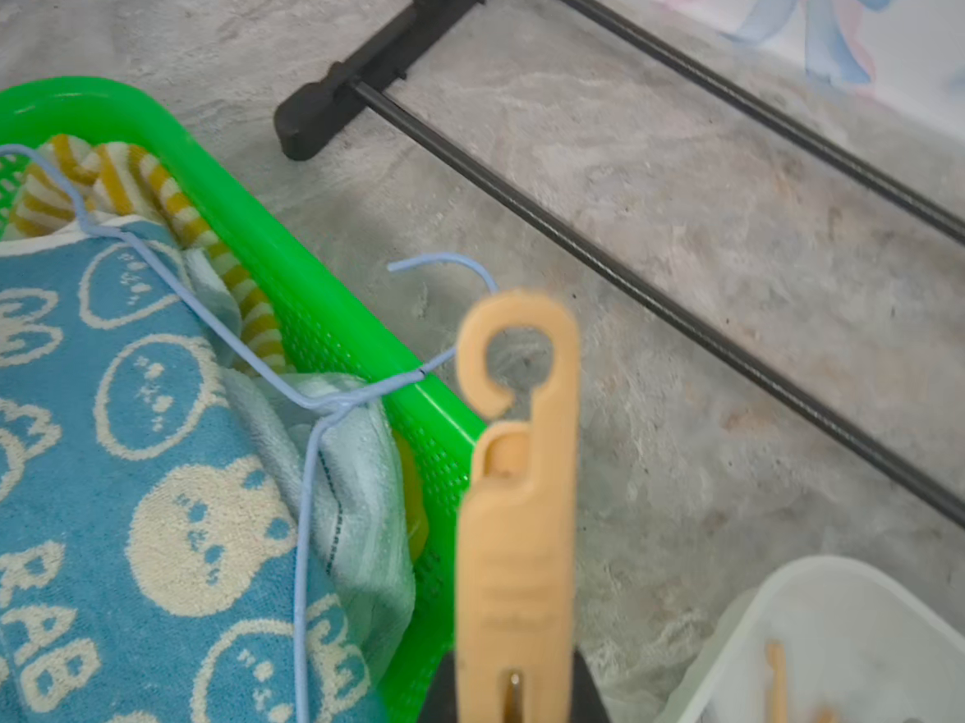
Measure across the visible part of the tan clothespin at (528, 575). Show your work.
Physical size ≈ 1.4 cm
Edge pixels: (456, 575), (574, 576)
Apparent size = sqrt((574 - 456)^2 + (576 - 575)^2) = 118 px
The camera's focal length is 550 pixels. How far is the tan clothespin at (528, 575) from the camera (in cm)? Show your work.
Distance = focal length * physical size / apparent size = 550 * 1.4 / 118 = 6.5 cm
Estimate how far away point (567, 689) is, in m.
0.071
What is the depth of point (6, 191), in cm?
30.0
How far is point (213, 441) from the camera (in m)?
0.208
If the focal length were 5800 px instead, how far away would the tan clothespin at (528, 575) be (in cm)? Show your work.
Distance = focal length * physical size / apparent size = 5800 * 1.4 / 118 = 68.8 cm
